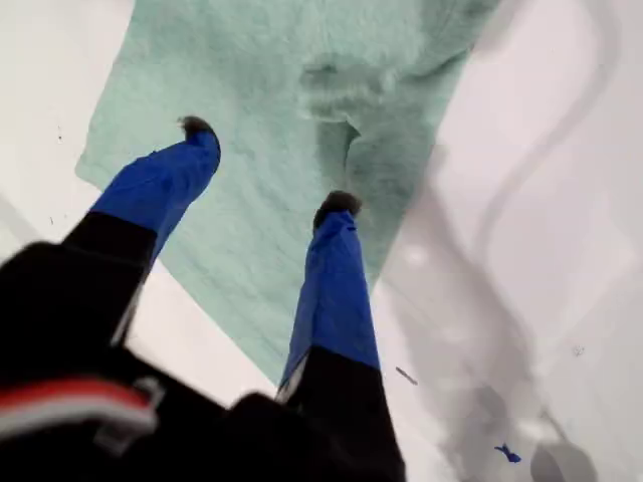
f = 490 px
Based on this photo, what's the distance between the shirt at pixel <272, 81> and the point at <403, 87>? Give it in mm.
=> 73 mm.
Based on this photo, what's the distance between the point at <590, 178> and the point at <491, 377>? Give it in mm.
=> 124 mm.
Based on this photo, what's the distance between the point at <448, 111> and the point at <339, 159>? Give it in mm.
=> 64 mm.
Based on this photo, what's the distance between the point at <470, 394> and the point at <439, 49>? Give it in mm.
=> 194 mm.
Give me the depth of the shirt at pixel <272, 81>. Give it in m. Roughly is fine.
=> 0.27 m.
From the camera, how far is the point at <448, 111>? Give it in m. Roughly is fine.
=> 0.24 m.
